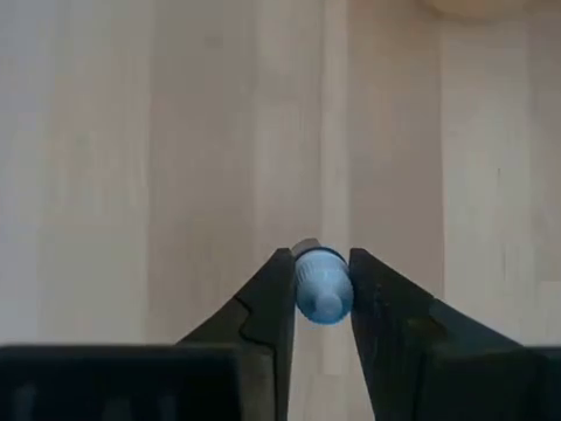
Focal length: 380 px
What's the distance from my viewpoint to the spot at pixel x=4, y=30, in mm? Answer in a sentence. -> It's 170 millimeters away.
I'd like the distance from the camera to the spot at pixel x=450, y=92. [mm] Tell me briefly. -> 189 millimeters or so.
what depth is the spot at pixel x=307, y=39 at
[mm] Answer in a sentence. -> It's roughly 183 millimeters from the lens.
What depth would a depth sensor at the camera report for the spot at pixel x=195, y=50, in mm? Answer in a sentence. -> I'd estimate 178 millimeters.
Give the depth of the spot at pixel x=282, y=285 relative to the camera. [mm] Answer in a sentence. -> It's 81 millimeters away.
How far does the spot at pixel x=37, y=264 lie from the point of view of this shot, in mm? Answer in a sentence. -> The spot at pixel x=37, y=264 sits about 168 millimeters away.
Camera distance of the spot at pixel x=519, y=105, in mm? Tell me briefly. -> Roughly 192 millimeters from the viewpoint.
